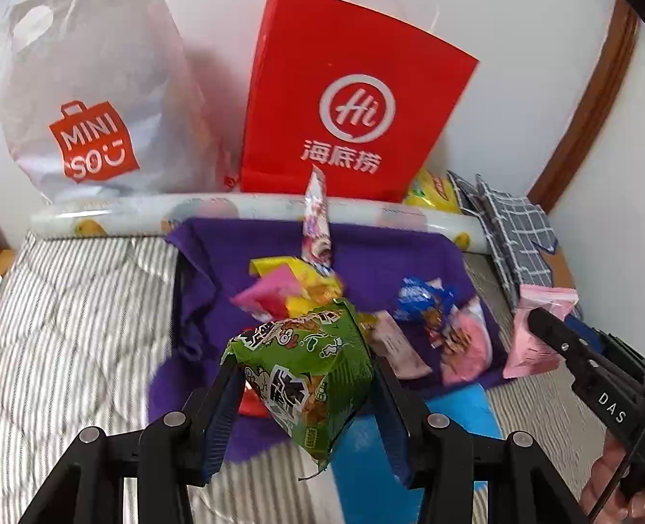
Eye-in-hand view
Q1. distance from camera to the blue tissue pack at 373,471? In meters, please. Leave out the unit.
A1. 0.147

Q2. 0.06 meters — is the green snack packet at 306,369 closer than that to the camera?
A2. no

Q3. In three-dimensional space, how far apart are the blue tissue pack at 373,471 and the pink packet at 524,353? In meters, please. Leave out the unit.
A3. 0.134

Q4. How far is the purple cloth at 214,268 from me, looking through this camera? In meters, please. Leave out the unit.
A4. 0.283

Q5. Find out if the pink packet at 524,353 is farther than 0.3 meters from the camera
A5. no

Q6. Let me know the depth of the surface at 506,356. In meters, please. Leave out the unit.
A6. 0.274

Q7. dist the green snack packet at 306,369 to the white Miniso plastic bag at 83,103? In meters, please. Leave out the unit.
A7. 0.290

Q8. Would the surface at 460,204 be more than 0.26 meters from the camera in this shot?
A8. yes

